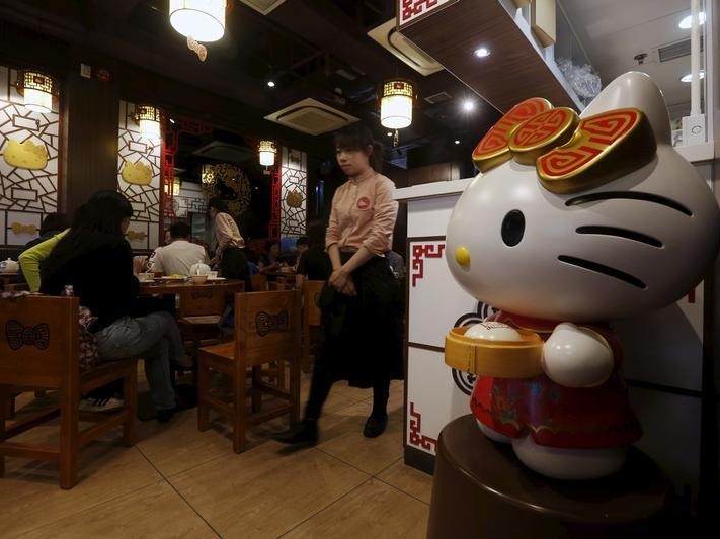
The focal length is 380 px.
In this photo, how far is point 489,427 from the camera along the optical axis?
834 mm

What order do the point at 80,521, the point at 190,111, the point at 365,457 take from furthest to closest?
the point at 190,111 > the point at 365,457 > the point at 80,521

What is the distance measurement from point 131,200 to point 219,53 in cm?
211

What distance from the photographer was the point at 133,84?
4653 mm

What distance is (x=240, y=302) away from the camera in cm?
173

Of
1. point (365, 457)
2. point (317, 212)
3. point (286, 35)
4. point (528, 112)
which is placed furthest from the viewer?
point (317, 212)

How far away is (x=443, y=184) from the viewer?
139 centimetres

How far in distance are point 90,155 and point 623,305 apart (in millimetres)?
5143

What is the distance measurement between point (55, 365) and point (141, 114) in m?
4.10

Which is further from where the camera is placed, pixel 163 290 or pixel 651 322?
pixel 163 290

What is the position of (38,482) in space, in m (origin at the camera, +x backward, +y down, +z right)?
(-1.49, 0.83, -1.25)

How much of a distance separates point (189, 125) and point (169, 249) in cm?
304

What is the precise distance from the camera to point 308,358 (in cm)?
336

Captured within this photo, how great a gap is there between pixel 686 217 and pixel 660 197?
5cm

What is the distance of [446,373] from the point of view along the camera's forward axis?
1.45 m

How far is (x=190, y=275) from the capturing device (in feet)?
8.53

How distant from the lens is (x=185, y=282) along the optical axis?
2.45 metres

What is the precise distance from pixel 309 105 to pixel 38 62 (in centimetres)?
290

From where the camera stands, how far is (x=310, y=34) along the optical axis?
3.90 m

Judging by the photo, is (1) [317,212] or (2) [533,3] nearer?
(2) [533,3]

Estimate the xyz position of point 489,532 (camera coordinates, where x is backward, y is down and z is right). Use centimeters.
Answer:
(-68, 46, 23)

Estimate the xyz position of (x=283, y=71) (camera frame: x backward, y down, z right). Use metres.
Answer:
(-5.05, -2.61, -1.01)

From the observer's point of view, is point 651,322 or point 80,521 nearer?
point 651,322
